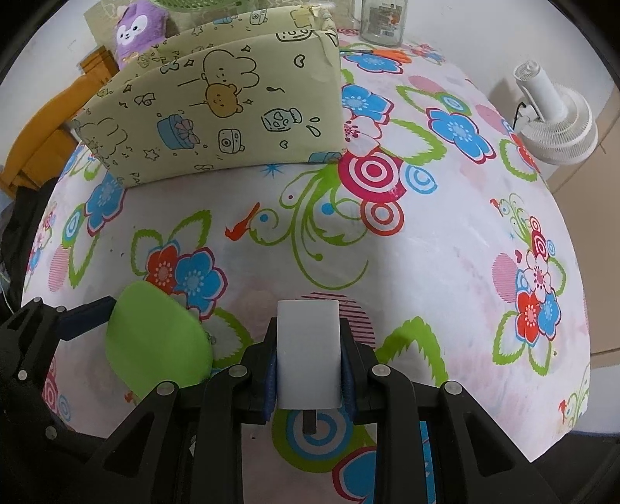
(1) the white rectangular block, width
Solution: 0.025 meters.
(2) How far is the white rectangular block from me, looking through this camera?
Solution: 0.092 meters.
